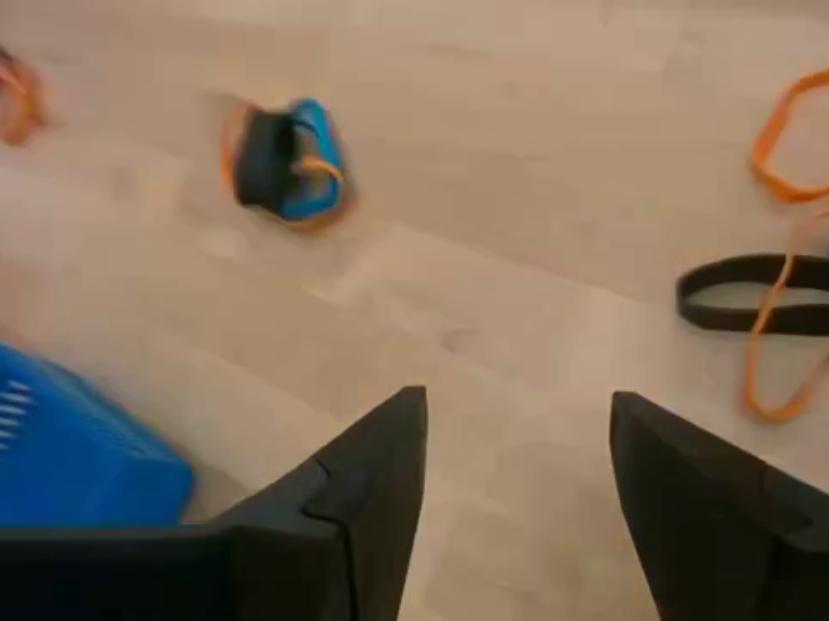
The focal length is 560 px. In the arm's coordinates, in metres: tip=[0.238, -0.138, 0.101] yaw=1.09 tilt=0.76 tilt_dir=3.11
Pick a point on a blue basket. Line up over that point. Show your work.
Blue basket: pixel (37, 457)
Where the gripper would land: (615, 450)
Offset right in the image ≈ -0.309 m
Offset up in the image ≈ 0.002 m
Image right, in the arm's axes = (cos(yaw), sin(yaw)) = (cos(1.09), sin(1.09)) = (0.462, 0.887)
Image up, in the arm's axes = (-sin(yaw), cos(yaw)) = (-0.887, 0.462)
Move = offset right × image right + offset up × image up = -0.309 × (0.462, 0.887) + 0.002 × (-0.887, 0.462) = (-0.145, -0.273) m
Goal = tip + move = (0.238, -0.138) + (-0.145, -0.273) = (0.093, -0.411) m
Length of the move = √((-0.145)² + (-0.273)²) = 0.309 m
Lined up to begin with (within 0.02 m)? 0.309 ≥ 0.02, so no
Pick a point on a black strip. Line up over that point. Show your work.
Black strip: pixel (810, 319)
Where the gripper would land: (615, 450)
Offset right in the image ≈ 0.070 m
Offset up in the image ≈ 0.041 m
Image right, in the arm's axes = (cos(yaw), sin(yaw)) = (cos(1.09), sin(1.09)) = (0.462, 0.887)
Image up, in the arm's axes = (-sin(yaw), cos(yaw)) = (-0.887, 0.462)
Move = offset right × image right + offset up × image up = 0.070 × (0.462, 0.887) + 0.041 × (-0.887, 0.462) = (-0.004, 0.081) m
Goal = tip + move = (0.238, -0.138) + (-0.004, 0.081) = (0.234, -0.057) m
Length of the move = √((-0.004)² + 0.081²) = 0.081 m
Lined up to begin with (within 0.02 m)? 0.081 ≥ 0.02, so no
